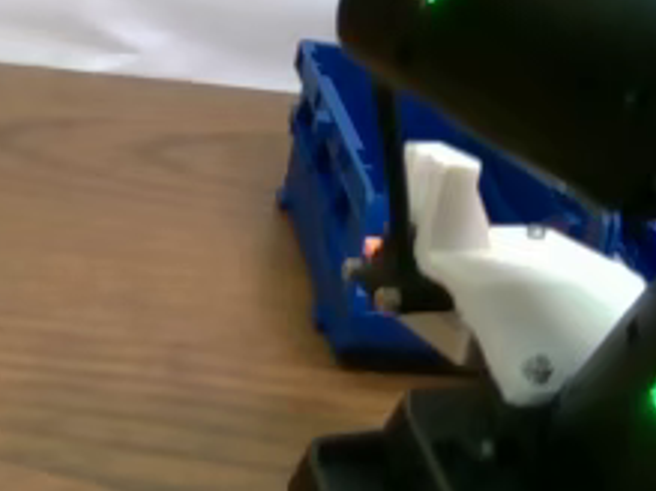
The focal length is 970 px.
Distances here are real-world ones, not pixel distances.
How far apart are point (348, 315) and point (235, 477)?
0.08 m

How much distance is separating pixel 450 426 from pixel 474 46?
0.09 metres

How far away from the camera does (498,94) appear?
157 mm

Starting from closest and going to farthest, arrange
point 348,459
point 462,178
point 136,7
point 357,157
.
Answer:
point 348,459
point 462,178
point 357,157
point 136,7

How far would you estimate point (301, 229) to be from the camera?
0.46 metres

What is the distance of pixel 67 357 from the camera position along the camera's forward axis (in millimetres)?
367

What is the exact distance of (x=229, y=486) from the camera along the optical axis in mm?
332

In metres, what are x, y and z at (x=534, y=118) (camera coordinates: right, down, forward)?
(0.031, -0.020, 0.156)

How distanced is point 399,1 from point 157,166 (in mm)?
366

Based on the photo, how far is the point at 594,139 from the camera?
0.502ft

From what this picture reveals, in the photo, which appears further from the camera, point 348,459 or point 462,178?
point 462,178

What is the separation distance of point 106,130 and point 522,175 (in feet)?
0.75

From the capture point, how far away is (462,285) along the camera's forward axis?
9.24 inches

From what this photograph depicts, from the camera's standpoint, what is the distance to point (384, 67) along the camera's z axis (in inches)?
6.53

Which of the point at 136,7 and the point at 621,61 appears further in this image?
the point at 136,7

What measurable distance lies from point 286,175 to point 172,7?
13.2 cm

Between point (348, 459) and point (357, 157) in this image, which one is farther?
point (357, 157)

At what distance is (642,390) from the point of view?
182 mm

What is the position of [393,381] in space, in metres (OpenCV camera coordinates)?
(0.025, 0.055, 0.402)

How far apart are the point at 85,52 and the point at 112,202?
0.15m

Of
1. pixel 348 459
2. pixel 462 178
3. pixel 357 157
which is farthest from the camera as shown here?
pixel 357 157

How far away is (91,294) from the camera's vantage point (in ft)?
1.32

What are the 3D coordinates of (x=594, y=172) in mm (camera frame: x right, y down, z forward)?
(40, -11, 156)
